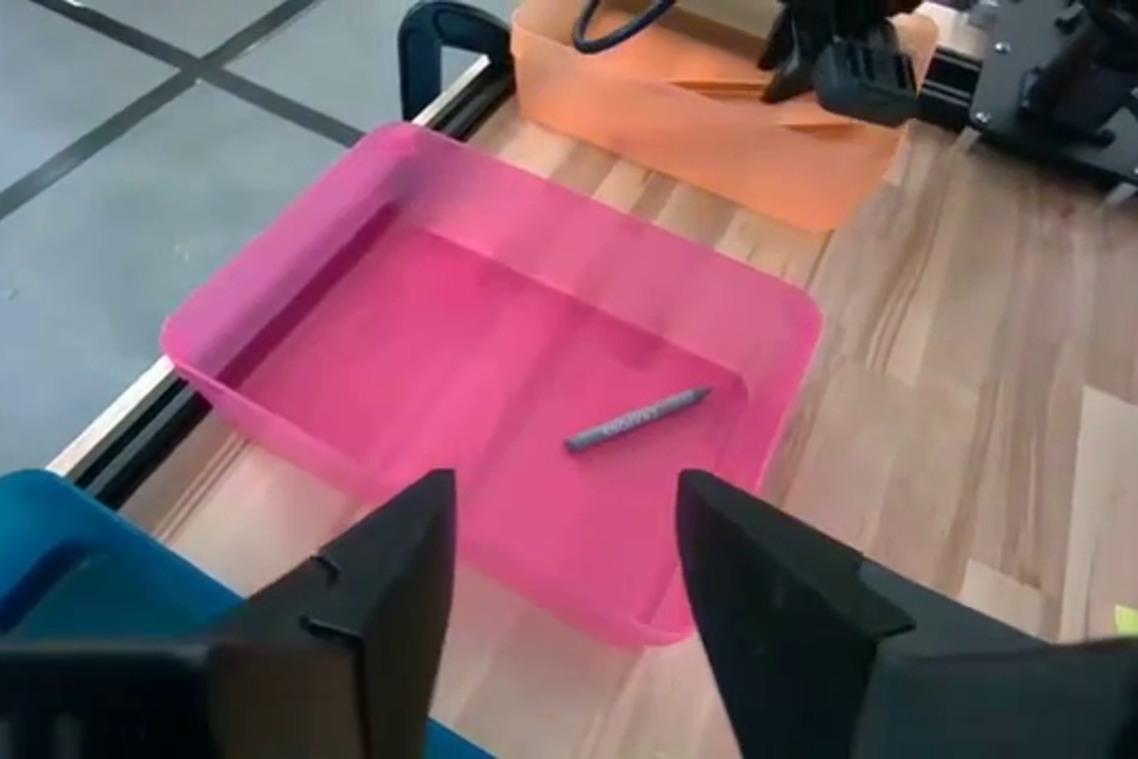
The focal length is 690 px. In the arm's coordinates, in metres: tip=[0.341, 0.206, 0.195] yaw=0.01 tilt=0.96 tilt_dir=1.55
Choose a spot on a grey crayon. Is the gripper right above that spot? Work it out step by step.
Grey crayon: pixel (626, 422)
Going straight down, the gripper lands at: (518, 722)
Error right in the image ≈ 0.055 m
Error up in the image ≈ 0.140 m
Image right, in the arm's axes = (cos(yaw), sin(yaw)) = (cos(0.01), sin(0.01)) = (1.000, 0.010)
Image up, in the arm's axes = (-sin(yaw), cos(yaw)) = (-0.010, 1.000)
Move = error right × image right + error up × image up = 0.055 × (1.000, 0.010) + 0.140 × (-0.010, 1.000) = (0.054, 0.141) m
New position = tip + move = (0.341, 0.206) + (0.054, 0.141) = (0.395, 0.347) m
Distance to move = √(0.054² + 0.141²) = 0.151 m
Lined up (within 0.02 m)? 0.151 ≥ 0.02, so no
